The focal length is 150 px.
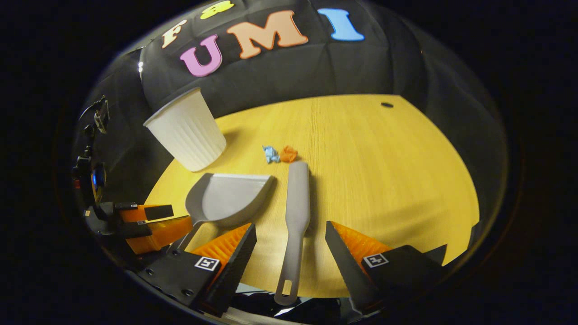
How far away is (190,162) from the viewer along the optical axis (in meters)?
0.36

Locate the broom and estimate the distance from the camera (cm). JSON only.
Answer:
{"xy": [296, 207], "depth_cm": 19.0}

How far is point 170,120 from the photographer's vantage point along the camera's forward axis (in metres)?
0.24

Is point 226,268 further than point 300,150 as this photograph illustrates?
No

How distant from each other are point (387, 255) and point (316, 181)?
0.21 meters

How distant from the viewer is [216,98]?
24.26 inches

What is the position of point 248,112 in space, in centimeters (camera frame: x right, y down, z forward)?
(-16.6, -33.3, 61.0)

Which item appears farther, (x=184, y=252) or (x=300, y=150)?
(x=300, y=150)

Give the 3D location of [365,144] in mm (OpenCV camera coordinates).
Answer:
(183, -83, 298)

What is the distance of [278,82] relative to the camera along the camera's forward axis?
0.53 m

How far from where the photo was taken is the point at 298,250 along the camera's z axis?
0.15m

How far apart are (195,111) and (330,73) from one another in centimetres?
54.4

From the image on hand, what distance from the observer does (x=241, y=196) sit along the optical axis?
0.941 feet

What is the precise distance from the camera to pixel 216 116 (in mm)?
708

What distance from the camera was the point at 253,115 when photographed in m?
0.57

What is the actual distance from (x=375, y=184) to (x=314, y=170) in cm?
12.1

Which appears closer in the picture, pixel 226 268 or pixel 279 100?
pixel 226 268

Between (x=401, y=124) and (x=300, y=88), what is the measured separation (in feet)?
1.46
